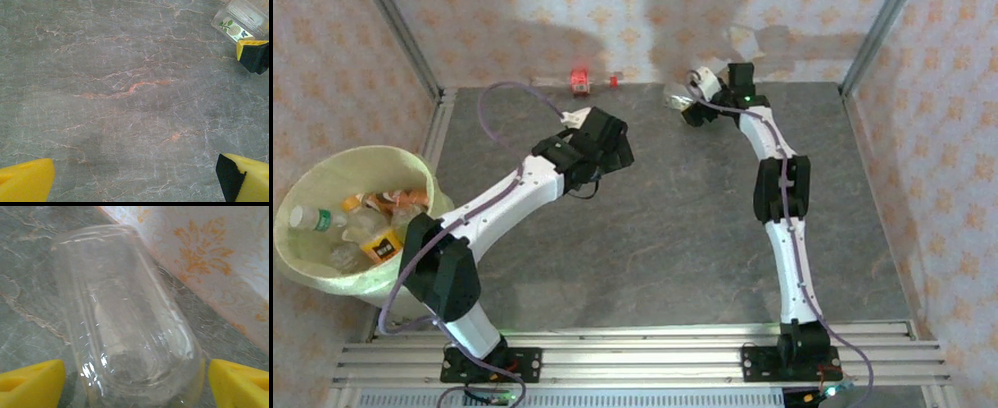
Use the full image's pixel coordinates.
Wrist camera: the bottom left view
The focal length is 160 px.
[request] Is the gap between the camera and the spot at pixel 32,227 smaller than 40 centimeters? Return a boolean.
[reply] true
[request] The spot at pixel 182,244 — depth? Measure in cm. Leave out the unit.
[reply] 14.8
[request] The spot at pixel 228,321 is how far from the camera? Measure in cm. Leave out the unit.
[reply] 15.1
